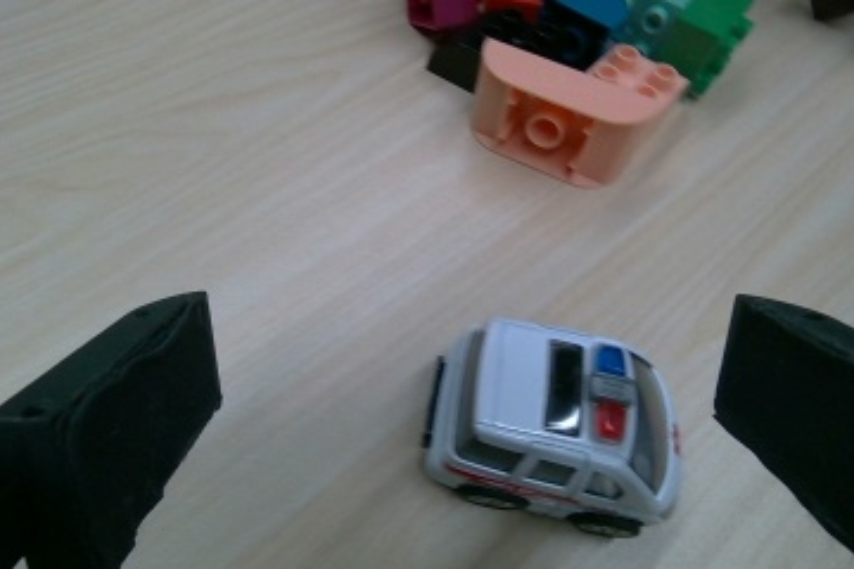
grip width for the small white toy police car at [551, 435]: 0.057 m
